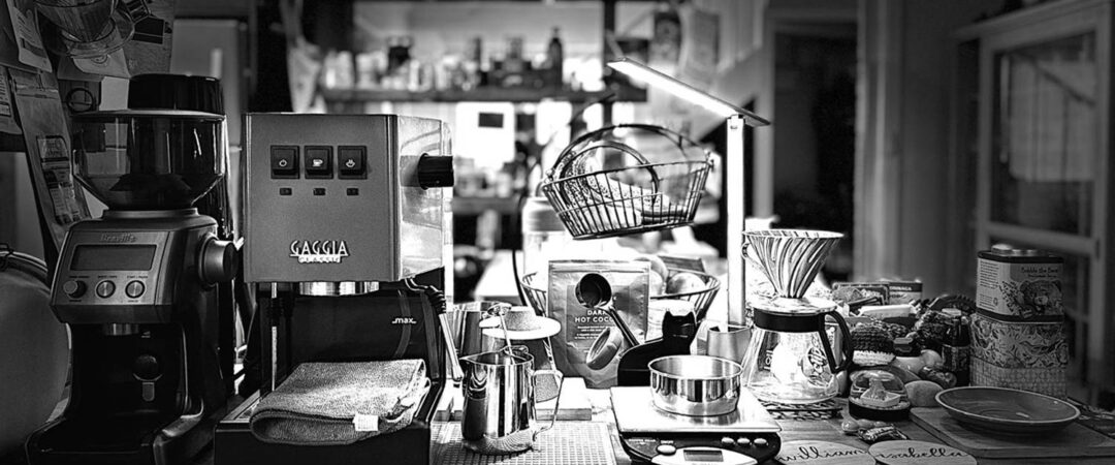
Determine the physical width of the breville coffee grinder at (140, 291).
0.18m
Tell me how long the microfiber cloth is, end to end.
0.19m
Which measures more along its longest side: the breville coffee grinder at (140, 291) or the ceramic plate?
The breville coffee grinder
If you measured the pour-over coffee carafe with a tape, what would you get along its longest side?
0.20m
